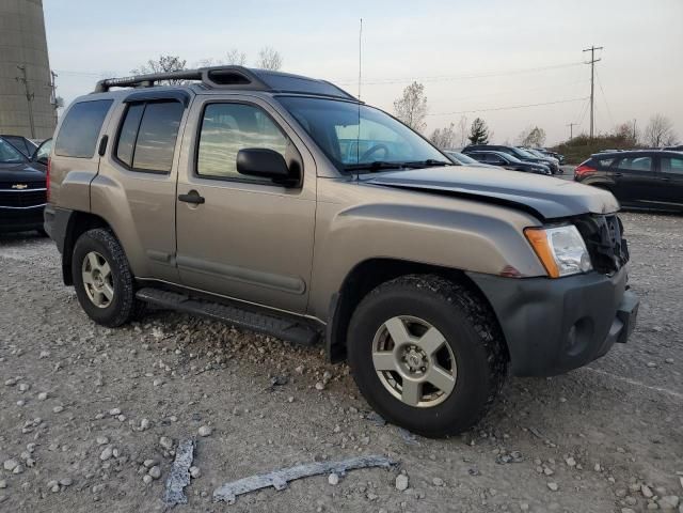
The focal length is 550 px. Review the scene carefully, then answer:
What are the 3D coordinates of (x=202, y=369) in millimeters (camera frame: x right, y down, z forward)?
(-968, 782, 3838)

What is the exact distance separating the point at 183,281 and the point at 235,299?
1.71 feet

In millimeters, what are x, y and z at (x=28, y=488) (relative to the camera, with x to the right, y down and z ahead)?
(-1427, 1057, 2516)

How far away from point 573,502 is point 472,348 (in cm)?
79

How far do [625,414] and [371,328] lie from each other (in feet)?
5.23

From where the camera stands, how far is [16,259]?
7285mm

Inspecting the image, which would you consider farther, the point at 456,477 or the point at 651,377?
the point at 651,377

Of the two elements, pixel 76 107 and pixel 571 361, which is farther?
pixel 76 107

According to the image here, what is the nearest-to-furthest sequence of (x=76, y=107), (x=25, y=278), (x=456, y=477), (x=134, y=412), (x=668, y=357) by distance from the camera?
(x=456, y=477) → (x=134, y=412) → (x=668, y=357) → (x=76, y=107) → (x=25, y=278)

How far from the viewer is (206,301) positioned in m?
4.00

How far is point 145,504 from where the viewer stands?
242 cm

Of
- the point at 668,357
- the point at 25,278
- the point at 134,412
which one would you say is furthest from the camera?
the point at 25,278

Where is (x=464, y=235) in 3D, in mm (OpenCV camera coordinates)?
(588, -99, 2633)

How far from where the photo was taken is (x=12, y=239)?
8.80 metres

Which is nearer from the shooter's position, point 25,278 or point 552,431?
point 552,431

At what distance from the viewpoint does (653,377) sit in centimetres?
368

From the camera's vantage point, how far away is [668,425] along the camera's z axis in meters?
3.08

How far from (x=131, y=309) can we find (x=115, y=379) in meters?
0.91

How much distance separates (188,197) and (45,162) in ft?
23.3

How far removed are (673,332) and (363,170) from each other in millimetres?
3007

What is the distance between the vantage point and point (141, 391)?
11.5 feet

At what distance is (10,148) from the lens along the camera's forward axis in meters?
9.38

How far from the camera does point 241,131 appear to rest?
3.63m
